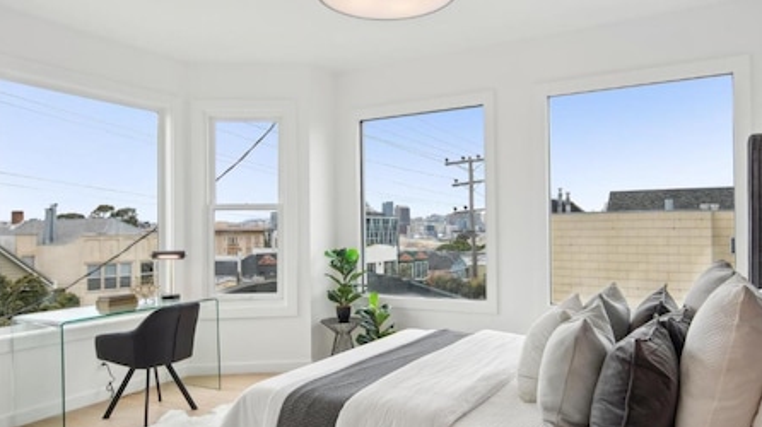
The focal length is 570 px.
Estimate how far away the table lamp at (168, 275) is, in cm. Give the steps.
Edges: (168, 249), (168, 300)
Real size ≈ 39.1 cm
Apparent size = 300 − 249 = 51 px
Distance from the camera = focal length × real size ÷ apparent size = 570 × 39.1 ÷ 51 = 437.0 cm
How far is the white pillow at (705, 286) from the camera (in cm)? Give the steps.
Edges: (683, 307), (729, 262)
Real size ≈ 27.5 cm
Apparent size = √((729 − 683)² + (307 − 262)²) = 64 px
Distance from the camera = focal length × real size ÷ apparent size = 570 × 27.5 ÷ 64 = 244.9 cm
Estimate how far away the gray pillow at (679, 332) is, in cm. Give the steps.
Edges: (678, 309), (678, 359)
Real size ≈ 16.2 cm
Apparent size = 359 − 309 = 50 px
Distance from the camera = focal length × real size ÷ apparent size = 570 × 16.2 ÷ 50 = 184.7 cm
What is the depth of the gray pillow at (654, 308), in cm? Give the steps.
Edges: (630, 328), (678, 306)
Real size ≈ 22.1 cm
Apparent size = √((678 − 630)² + (328 − 306)²) = 53 px
Distance from the camera = focal length × real size ÷ apparent size = 570 × 22.1 ÷ 53 = 237.7 cm
